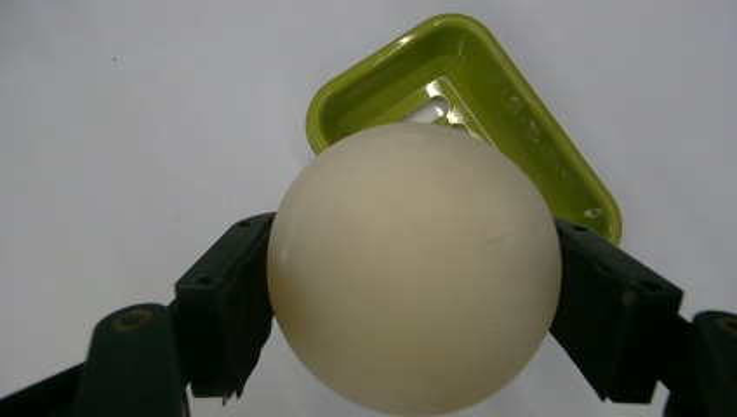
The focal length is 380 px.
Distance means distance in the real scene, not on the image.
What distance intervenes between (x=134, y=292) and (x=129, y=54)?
131 mm

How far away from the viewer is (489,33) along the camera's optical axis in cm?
16.7

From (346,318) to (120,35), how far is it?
0.225 metres

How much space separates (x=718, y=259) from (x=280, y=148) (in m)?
0.229

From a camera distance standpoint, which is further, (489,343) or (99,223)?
(99,223)

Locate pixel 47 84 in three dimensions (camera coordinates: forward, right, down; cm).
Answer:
(21.0, -17.9, -6.9)

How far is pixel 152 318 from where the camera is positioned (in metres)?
0.065

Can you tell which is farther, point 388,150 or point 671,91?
point 671,91

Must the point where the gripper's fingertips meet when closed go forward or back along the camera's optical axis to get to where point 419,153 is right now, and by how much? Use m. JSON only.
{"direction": "back", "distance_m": 0.036}

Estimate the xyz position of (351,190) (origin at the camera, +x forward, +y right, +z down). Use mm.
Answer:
(75, -3, -4)

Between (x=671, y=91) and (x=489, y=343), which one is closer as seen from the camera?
(x=489, y=343)

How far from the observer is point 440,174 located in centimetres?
7.5

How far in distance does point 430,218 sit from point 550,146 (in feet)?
0.398

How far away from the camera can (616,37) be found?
20.0 cm

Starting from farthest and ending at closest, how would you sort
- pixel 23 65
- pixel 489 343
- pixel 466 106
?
pixel 23 65 → pixel 466 106 → pixel 489 343

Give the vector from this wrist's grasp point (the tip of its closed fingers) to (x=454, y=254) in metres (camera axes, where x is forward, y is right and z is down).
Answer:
(-0.039, 0.008, 0.002)

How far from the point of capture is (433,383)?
2.96 inches

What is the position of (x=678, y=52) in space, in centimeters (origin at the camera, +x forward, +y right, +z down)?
(19.8, 16.4, -8.2)

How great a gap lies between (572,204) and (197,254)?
0.185 metres

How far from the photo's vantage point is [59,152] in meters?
0.205

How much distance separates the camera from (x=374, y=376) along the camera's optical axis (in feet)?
0.251

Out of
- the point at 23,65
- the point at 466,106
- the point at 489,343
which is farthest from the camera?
the point at 23,65

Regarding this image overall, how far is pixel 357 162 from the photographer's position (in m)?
0.077

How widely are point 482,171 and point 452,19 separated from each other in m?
0.119

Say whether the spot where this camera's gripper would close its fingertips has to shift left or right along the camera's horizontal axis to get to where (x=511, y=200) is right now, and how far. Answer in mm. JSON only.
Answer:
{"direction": "right", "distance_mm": 20}

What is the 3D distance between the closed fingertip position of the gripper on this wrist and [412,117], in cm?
9.5

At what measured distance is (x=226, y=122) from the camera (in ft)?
0.663
